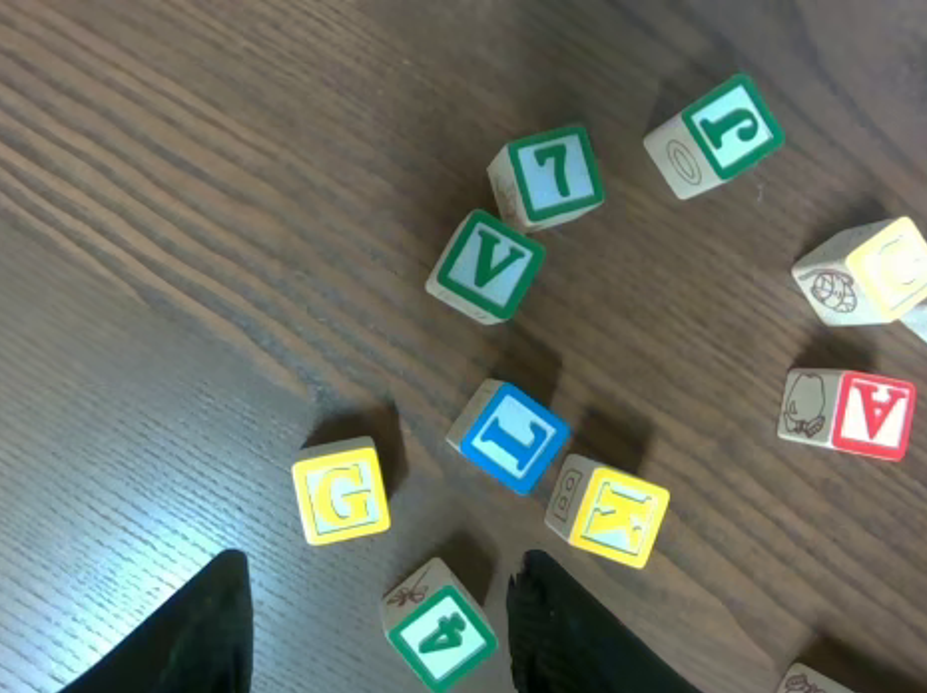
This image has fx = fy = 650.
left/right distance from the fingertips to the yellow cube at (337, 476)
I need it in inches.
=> Left by 0.5 in
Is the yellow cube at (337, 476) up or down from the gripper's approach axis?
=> Down
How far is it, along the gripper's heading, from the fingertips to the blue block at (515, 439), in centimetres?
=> 12.2 cm
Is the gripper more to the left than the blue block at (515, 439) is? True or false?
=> True
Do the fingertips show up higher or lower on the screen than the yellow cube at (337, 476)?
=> Lower
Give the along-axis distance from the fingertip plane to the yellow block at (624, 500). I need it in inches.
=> 4.5 in
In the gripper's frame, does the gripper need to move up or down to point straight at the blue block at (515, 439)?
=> Down
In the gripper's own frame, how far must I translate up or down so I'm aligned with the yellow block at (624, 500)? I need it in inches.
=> Down by 2.9 in
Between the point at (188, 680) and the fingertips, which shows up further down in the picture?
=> The point at (188, 680)
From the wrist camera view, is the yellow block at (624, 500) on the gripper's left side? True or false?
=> False
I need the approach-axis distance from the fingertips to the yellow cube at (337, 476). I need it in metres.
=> 0.114 m
